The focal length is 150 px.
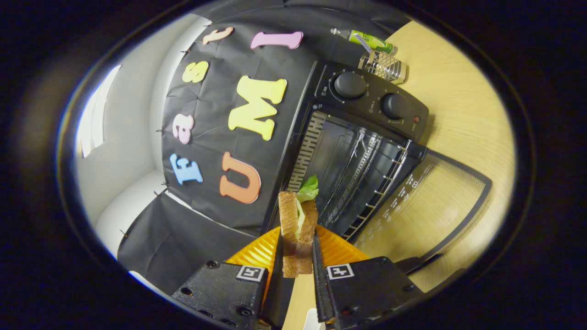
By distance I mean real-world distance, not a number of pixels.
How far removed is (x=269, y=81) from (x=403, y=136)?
0.670 m

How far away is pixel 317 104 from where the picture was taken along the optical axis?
0.146m

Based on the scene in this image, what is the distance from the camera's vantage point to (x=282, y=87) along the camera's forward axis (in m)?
0.576

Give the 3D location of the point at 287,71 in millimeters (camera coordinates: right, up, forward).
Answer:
(-43, 510, 533)

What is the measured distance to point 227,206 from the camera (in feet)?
2.951

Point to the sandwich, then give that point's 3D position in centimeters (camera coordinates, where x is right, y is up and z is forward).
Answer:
(297,229), at (0.0, -5.7, 11.8)

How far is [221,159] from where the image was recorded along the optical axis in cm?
81.7

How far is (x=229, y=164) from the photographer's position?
0.811m

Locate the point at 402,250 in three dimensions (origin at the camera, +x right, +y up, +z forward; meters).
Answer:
(0.126, -0.109, 0.121)

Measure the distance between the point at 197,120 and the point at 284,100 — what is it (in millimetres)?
627

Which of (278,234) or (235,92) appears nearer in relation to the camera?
(278,234)

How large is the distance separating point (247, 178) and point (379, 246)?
2.448 feet

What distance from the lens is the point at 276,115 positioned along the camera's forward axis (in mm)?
641

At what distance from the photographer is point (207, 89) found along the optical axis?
0.694 meters

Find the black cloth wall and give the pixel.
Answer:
(215, 151)

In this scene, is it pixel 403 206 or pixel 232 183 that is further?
pixel 232 183

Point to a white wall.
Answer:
(133, 137)

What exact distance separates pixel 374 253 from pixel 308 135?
0.697 feet

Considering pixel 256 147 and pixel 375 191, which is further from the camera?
pixel 256 147

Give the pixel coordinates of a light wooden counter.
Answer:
[458, 119]

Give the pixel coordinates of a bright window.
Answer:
(98, 110)

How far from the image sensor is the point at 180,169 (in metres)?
0.950
